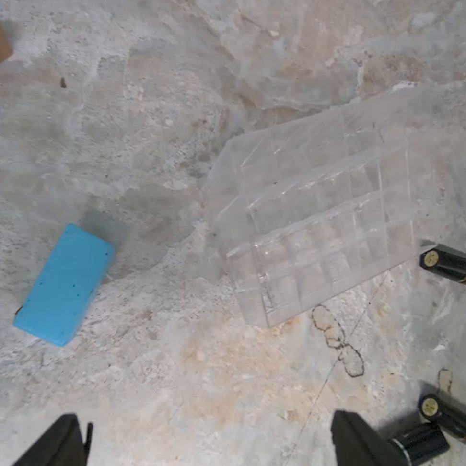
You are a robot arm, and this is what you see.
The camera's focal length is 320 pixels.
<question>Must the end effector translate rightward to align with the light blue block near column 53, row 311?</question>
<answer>No.</answer>
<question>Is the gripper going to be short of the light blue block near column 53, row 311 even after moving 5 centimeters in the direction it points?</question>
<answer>Yes.</answer>
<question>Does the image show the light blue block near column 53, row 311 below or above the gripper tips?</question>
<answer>Above.</answer>
